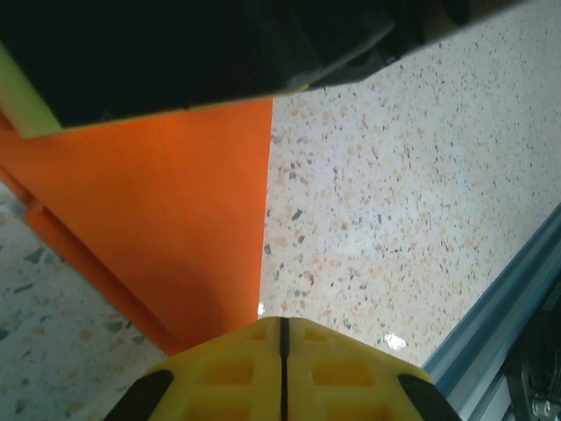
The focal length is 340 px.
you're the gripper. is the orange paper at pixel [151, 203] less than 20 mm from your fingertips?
no
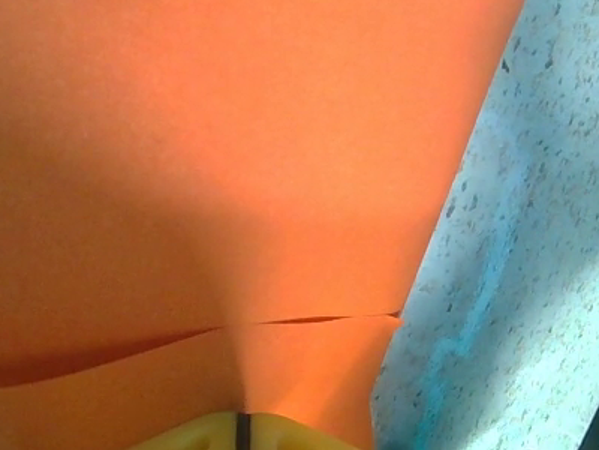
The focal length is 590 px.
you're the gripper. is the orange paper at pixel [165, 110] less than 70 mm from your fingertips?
yes
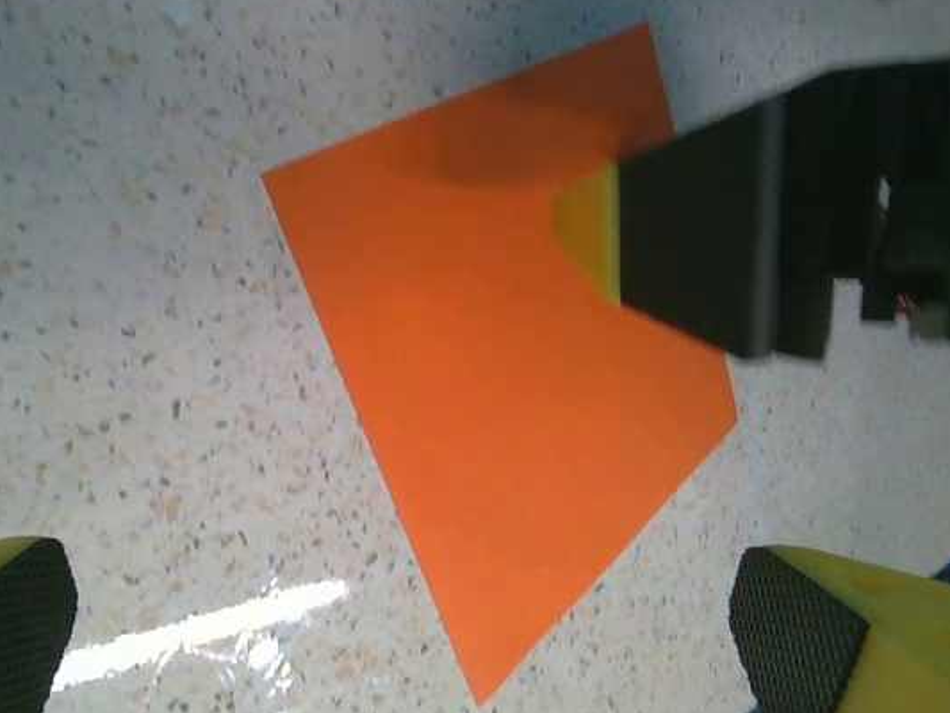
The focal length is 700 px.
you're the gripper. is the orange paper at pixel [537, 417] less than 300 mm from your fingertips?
yes
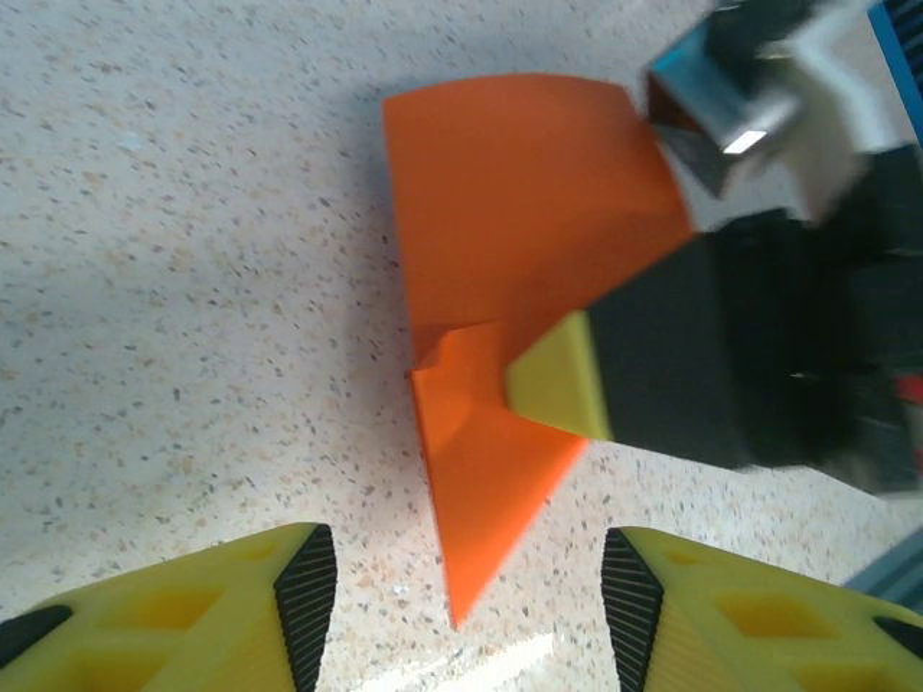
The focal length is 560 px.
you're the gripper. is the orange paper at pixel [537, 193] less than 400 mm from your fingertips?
yes
